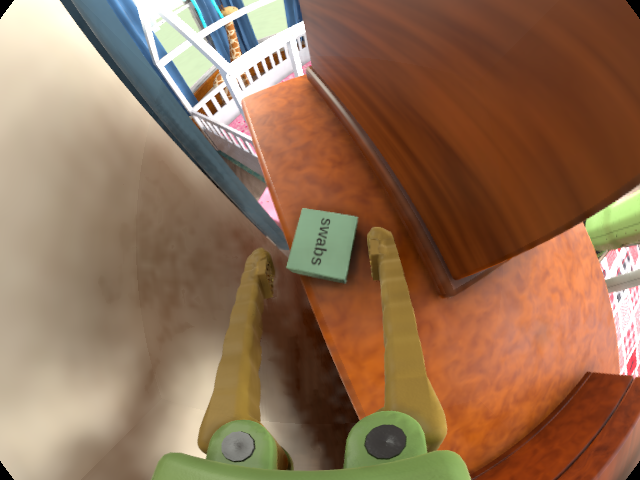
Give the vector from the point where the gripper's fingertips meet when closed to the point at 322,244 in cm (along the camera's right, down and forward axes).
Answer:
(0.2, -0.7, 0.1)

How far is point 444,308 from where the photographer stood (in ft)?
0.544

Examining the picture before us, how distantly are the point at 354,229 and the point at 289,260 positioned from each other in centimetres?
5.4

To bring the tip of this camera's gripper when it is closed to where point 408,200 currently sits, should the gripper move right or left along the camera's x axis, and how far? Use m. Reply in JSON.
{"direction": "right", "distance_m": 0.069}

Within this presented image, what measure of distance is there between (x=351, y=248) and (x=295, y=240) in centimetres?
4.3

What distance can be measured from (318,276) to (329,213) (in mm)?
49

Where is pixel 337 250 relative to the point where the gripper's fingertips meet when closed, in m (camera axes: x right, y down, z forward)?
(0.013, -0.003, -0.002)

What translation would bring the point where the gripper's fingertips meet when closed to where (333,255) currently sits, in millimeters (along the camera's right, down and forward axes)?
(10, 1, -2)

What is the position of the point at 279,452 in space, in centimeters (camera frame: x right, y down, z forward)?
(-1.0, 5.5, 4.2)

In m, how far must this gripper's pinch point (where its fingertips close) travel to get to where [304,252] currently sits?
0.012

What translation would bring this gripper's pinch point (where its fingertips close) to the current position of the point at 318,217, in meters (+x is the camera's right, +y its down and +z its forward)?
(-0.001, -0.028, 0.009)

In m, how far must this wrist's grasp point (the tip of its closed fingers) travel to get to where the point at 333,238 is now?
0.015

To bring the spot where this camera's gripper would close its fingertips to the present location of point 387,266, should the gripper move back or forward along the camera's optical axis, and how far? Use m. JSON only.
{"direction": "back", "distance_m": 0.055}

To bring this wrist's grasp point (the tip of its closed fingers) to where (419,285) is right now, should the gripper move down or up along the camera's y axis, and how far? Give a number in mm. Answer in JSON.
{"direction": "down", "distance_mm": 26}

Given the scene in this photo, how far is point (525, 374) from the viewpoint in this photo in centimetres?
13.1

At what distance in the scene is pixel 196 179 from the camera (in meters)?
0.248

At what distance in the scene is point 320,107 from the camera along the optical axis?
24.9cm

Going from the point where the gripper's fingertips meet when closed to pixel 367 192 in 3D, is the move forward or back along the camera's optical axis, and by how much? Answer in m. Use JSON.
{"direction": "forward", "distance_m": 0.032}

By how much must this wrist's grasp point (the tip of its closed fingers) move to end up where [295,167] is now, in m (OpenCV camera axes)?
(-0.024, -0.082, 0.051)

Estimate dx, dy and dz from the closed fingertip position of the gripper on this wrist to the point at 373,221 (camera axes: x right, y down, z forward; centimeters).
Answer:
(4.6, -2.6, 2.3)
